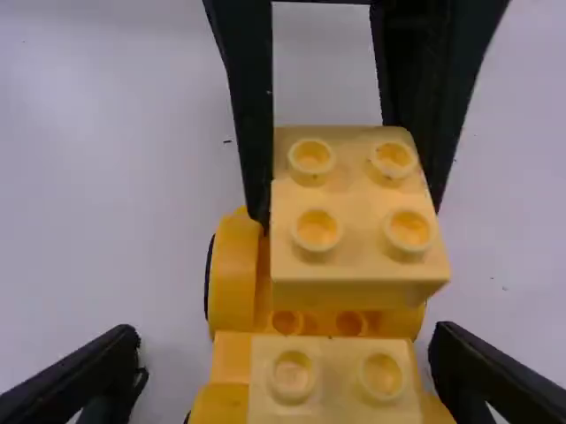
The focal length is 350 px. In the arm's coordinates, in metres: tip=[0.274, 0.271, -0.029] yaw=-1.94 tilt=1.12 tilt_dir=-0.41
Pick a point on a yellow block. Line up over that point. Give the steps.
Yellow block: pixel (354, 190)
Going straight down, the gripper lands at: (286, 343)
Error right in the image ~ 0.010 m
Error up in the image ~ 0.017 m
Image right, in the arm's axes = (cos(yaw), sin(yaw)) = (cos(-1.94), sin(-1.94)) = (-0.361, -0.933)
Image up, in the arm's axes = (-sin(yaw), cos(yaw)) = (0.933, -0.361)
Move = error right * image right + error up * image up = 0.010 * (-0.361, -0.933) + 0.017 * (0.933, -0.361) = (0.012, -0.015) m
Goal = tip + move = (0.274, 0.271) + (0.012, -0.015) = (0.286, 0.256) m
Distance to move = sqrt(0.012**2 + (-0.015)**2) = 0.019 m
Lined up to begin with (within 0.02 m)? 0.019 < 0.02, so yes
